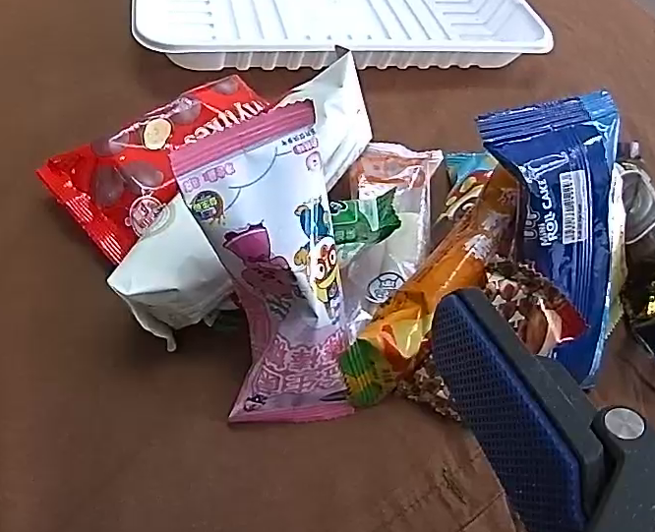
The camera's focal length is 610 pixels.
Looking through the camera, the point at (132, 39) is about 419mm away.
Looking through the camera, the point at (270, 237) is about 221mm away.
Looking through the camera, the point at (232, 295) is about 269mm away.
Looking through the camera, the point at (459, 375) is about 112mm away.
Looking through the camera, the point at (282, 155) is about 218mm away.
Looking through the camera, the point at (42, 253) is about 304mm away.
